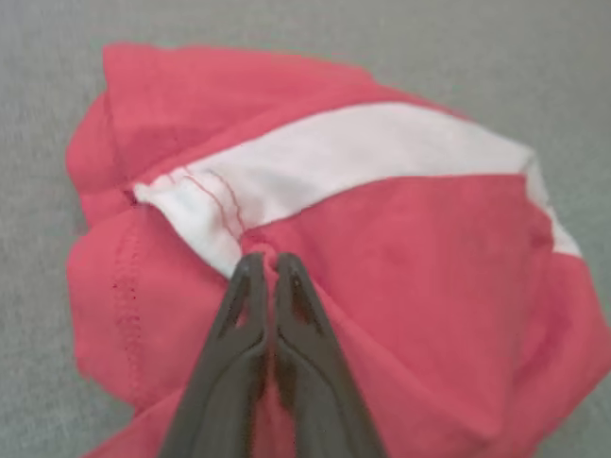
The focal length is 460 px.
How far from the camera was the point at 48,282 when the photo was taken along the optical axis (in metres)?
0.148

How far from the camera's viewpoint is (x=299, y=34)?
24.8 centimetres

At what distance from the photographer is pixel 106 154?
152 millimetres

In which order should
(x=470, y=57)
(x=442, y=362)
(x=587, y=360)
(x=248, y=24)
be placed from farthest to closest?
1. (x=470, y=57)
2. (x=248, y=24)
3. (x=587, y=360)
4. (x=442, y=362)

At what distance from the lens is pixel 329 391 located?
7.2 centimetres

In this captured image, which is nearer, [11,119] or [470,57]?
[11,119]

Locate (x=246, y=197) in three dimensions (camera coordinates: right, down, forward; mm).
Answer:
(-16, -9, 126)

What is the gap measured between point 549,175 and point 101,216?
0.750 ft

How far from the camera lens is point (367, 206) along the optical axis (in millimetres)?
124

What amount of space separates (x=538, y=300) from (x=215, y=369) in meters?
0.122

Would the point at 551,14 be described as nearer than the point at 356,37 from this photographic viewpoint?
No

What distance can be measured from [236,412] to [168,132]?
108 mm

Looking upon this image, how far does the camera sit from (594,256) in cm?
24.3

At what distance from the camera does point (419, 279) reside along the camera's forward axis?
0.367ft

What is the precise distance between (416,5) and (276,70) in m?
0.177

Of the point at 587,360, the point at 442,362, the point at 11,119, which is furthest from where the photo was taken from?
the point at 11,119

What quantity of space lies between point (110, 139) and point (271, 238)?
72 millimetres

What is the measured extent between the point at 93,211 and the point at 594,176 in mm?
267

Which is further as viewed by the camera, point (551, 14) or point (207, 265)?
point (551, 14)

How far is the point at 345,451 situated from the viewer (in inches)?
2.50

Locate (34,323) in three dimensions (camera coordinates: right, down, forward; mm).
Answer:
(-88, 31, 142)

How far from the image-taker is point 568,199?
0.255 m

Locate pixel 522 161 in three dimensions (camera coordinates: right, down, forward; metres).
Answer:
(0.070, -0.022, 0.154)
